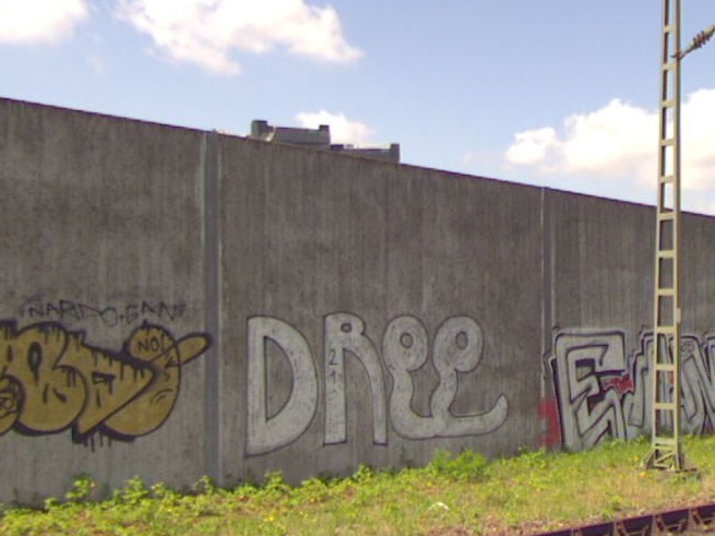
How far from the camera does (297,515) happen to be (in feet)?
35.6

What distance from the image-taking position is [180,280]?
488 inches

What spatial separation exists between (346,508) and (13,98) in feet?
17.1

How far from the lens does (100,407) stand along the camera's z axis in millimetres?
11644

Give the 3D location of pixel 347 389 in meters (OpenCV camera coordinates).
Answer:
(-0.11, 1.50, 13.83)

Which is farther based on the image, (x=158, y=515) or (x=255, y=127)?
(x=255, y=127)

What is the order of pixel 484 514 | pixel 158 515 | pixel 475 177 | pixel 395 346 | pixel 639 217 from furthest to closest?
pixel 639 217, pixel 475 177, pixel 395 346, pixel 484 514, pixel 158 515

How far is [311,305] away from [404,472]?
7.76 feet

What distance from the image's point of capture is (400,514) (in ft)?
33.1

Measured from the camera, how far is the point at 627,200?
1800 centimetres

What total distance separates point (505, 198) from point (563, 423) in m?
3.48

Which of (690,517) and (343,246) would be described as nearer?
(690,517)

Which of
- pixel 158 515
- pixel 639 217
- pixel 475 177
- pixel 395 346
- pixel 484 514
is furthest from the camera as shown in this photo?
pixel 639 217

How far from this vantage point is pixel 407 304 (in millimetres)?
14617

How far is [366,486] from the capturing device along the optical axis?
12543mm

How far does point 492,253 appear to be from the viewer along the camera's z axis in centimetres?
1573

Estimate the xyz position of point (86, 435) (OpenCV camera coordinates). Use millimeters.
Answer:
(-2818, 1697, 11519)

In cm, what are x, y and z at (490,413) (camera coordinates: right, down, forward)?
(195, 203, 1554)

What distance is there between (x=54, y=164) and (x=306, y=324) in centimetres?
357

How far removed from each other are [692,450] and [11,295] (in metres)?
10.8

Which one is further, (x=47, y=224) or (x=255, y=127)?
(x=255, y=127)

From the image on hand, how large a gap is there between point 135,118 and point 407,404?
5085 mm

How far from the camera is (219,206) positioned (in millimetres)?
12748
